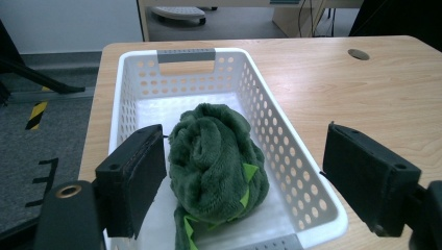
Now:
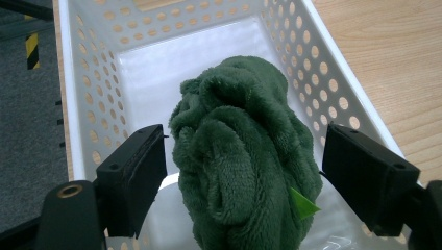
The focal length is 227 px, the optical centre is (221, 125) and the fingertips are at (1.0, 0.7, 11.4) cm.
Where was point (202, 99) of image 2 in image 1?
[195, 114]
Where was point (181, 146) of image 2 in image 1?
[178, 138]
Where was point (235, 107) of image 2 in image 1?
[214, 117]
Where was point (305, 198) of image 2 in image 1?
[251, 166]
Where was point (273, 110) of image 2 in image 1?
[236, 120]
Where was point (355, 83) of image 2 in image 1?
[293, 131]
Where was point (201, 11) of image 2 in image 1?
[199, 83]
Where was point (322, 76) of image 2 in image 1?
[274, 126]
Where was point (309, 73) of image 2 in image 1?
[267, 126]
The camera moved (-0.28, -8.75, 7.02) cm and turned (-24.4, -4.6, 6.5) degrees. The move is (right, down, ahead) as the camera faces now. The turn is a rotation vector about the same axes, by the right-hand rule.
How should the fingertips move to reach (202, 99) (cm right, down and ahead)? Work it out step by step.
Match in image 1: (195, 114)
Lens distortion: small
With the camera's turn undone = (195, 114) rotated by (24.4, 4.6, -6.5) degrees = (204, 12)
Shift in y = 12 - 99 = -87 px
Pixels from centre = 12 - 125 = -113 px
Depth = (focal length · move down - pixels from centre · move ahead) / shift = (227 · (-8.75) - (-113) · 7.02) / (-87) = (-1986.25 - (-793.26)) / (-87) = -1192.99 / (-87) = 13.7 cm
Right of the camera = (x - centre x) · depth / focal length = (202 - 221) · 13.7 / 227 = -1.1 cm
Down from the camera = (y - centre y) · depth / focal length = (99 - 125) · 13.7 / 227 = -1.6 cm
From the fingertips = (right, down, depth) - fingertips = (-1.1, -1.6, 13.7) - (1.0, 0.7, 11.4) = (-2.1, -2.3, 2.3) cm
Is that point where the fingertips would close? no
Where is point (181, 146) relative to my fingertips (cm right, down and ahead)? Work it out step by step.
Match in image 1: (178, 138)
Lens distortion: small
With the camera's turn undone = (178, 138) rotated by (24.4, 4.6, -6.5) degrees = (191, 42)
Shift in y = 42 - 146 = -104 px
Pixels from centre = 42 - 125 = -83 px
Depth = (focal length · move down - pixels from centre · move ahead) / shift = (227 · (-8.75) - (-83) · 7.02) / (-104) = (-1986.25 - (-582.66)) / (-104) = -1403.59 / (-104) = 13.5 cm
Right of the camera = (x - centre x) · depth / focal length = (181 - 221) · 13.5 / 227 = -2.4 cm
Down from the camera = (y - centre y) · depth / focal length = (146 - 125) · 13.5 / 227 = 1.2 cm
From the fingertips = (right, down, depth) - fingertips = (-2.4, 1.2, 13.5) - (1.0, 0.7, 11.4) = (-3.4, 0.5, 2.1) cm
Is that point where the fingertips would close? no
